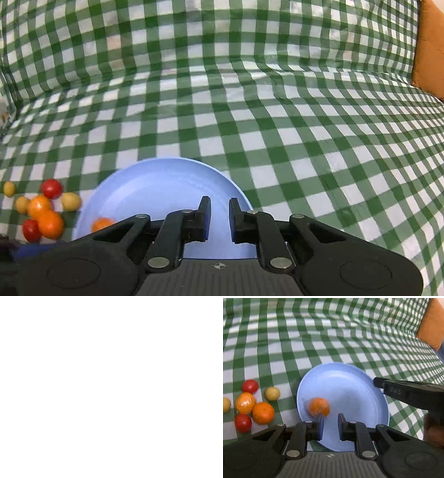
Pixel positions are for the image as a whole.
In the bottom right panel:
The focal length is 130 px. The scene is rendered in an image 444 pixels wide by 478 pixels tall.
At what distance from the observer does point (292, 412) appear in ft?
0.747

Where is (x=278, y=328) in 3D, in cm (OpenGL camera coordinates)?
(-16.4, 17.9, -33.0)

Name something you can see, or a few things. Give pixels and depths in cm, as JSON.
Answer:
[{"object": "orange cushion", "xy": [433, 323], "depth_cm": 72.9}, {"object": "light blue plate", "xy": [352, 380], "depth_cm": 30.7}]

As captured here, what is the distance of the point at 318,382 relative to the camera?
273mm

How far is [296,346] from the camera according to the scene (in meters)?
0.313

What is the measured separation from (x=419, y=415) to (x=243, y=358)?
516 mm

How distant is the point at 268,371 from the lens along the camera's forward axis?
0.252m

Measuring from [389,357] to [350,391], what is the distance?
268 mm

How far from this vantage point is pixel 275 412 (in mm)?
217

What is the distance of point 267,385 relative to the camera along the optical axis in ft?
0.777

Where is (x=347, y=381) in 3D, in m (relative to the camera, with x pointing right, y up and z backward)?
(0.034, 0.016, -0.302)

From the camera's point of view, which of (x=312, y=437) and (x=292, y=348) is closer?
(x=312, y=437)

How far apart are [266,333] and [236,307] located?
0.576 ft

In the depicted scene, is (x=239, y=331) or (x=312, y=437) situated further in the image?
(x=239, y=331)

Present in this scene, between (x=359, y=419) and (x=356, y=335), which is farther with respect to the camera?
(x=356, y=335)

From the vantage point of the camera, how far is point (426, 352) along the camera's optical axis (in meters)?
0.735

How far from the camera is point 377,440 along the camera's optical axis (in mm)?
88

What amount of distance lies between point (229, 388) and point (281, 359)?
0.138 m
